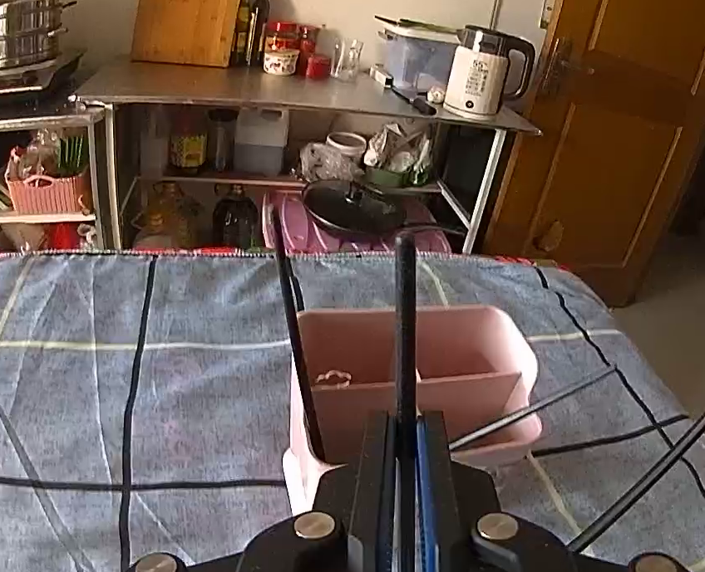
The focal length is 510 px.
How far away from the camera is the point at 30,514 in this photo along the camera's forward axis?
0.954ft

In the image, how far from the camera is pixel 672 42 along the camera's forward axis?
127.4 centimetres

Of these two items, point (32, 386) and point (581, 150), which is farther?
point (581, 150)

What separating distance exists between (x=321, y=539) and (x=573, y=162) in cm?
164.1

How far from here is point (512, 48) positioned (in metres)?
1.162

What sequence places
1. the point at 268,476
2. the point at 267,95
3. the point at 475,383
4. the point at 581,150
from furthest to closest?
the point at 581,150, the point at 267,95, the point at 268,476, the point at 475,383

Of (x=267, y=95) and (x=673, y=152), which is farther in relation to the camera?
(x=673, y=152)

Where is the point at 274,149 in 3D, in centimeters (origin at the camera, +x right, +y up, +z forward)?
(-24.2, 41.6, 151.4)

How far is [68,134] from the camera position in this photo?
1109 millimetres

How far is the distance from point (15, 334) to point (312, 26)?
1336 mm

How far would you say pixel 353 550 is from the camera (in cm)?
7.6

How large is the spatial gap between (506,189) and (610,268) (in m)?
0.641

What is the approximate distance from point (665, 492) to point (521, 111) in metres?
1.265

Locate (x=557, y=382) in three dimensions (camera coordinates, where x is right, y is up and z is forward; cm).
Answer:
(20.9, -10.0, 48.9)

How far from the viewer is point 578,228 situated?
166.1cm

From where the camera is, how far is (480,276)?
2.075 ft

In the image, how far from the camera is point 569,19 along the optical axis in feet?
3.954

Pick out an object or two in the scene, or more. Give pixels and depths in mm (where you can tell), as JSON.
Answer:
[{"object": "long thin stick", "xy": [652, 475]}, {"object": "pink divided utensil holder", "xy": [415, 368]}, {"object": "wooden door", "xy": [648, 44], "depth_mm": 1271}, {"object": "black chopstick", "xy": [406, 326], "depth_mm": 118}, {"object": "cloth", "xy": [82, 418], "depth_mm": 372}]
